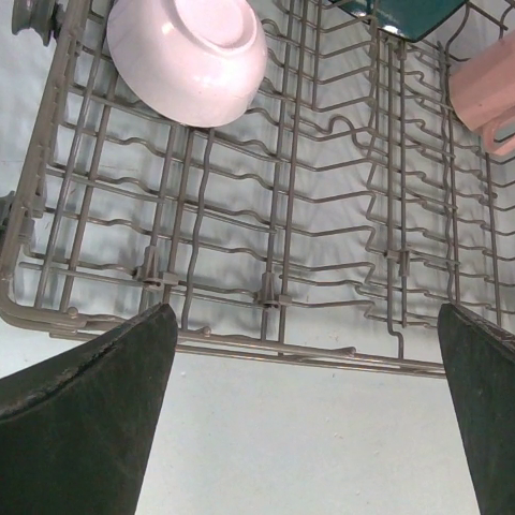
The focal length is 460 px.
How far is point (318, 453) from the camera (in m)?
0.337
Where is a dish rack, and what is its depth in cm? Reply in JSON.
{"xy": [318, 219], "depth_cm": 38.0}
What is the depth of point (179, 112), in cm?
31.1
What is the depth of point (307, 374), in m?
0.346
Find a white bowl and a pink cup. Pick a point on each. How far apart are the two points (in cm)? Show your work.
White bowl: pixel (185, 43), depth ~ 28.4 cm
Pink cup: pixel (504, 85), depth ~ 45.3 cm
Offset in the image plane ~ 27.2 cm
Depth offset = 45.3 - 28.4 = 16.9 cm
Total distance = sqrt(offset in the image plane**2 + depth offset**2) = sqrt(27.2**2 + 16.9**2) = 32.0 cm
